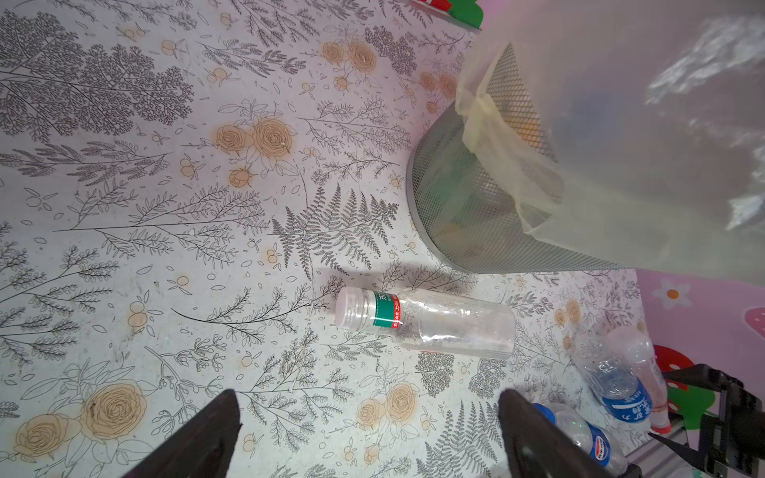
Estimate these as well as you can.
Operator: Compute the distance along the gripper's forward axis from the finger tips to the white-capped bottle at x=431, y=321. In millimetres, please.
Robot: 143 mm
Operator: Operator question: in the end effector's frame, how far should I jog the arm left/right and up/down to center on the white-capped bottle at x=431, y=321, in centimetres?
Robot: 5.7 cm right, 9.1 cm down
